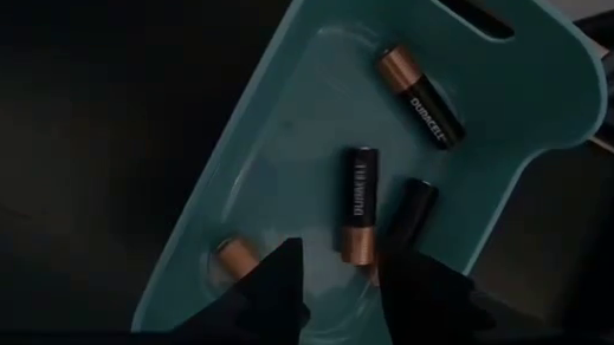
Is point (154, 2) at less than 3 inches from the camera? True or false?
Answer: False
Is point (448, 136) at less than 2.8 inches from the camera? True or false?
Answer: False
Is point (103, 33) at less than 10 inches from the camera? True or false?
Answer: True
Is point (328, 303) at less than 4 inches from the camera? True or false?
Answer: False
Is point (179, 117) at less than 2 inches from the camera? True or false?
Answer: False
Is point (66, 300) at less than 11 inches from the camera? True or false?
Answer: True
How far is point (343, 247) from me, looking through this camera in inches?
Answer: Approximately 6.6 inches
